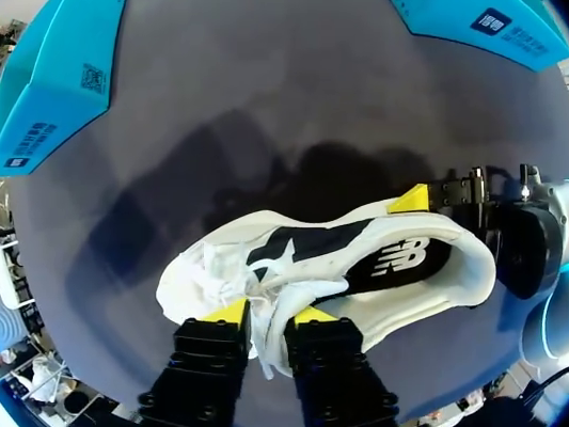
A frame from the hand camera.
[request] Find the distance between the dark insole near <390, 261> and the spot at pixel <173, 109>.
[reply] 27.0 cm
[request] Okay, the dark insole near <390, 261> versus the spot at pixel <108, 141>: which one's closer to the camera?
[reply] the dark insole near <390, 261>
[request] Please tell me the depth of the spot at pixel <250, 180> as seen from the camera.
[reply] 21.7 cm
[request] Guess how far the spot at pixel <166, 214> is from the lens.
[reply] 22.9 cm
